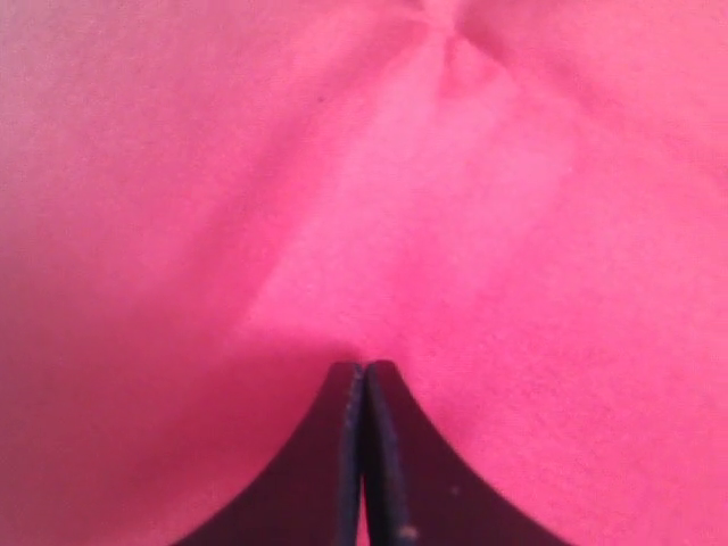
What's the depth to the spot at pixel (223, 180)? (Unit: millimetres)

124 mm

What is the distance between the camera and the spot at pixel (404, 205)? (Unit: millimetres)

121 mm

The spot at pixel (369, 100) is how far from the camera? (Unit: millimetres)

124 mm

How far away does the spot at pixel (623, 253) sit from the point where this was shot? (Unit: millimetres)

118 mm

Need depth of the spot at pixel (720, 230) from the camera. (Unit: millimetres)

117 mm

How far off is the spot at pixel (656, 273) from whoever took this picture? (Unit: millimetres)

117 mm

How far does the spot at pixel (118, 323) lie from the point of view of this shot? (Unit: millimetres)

122 mm

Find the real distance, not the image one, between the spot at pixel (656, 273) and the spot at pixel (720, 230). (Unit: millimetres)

16 mm

